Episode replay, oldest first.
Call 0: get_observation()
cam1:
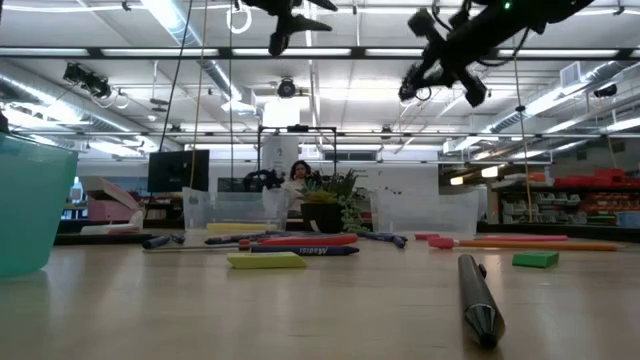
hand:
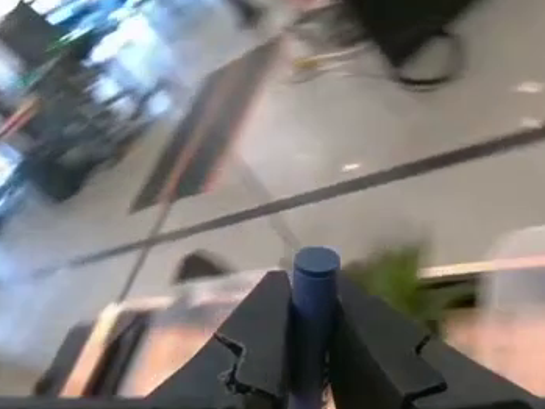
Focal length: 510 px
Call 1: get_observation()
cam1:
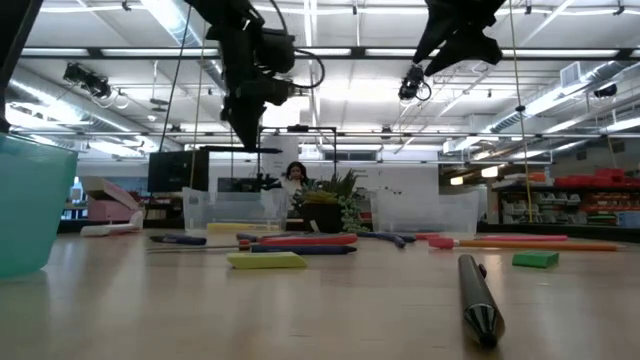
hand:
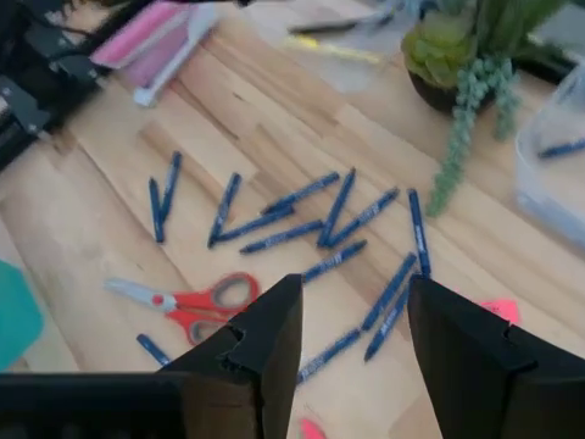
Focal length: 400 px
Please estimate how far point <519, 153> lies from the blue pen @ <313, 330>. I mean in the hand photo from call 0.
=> 1706 millimeters
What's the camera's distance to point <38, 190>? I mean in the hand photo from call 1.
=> 532 millimeters
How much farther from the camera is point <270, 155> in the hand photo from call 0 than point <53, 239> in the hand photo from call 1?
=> 2164 millimeters
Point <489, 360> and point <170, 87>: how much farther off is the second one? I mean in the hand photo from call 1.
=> 470 millimeters
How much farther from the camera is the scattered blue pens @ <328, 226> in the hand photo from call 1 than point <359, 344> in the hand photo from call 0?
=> 300 millimeters
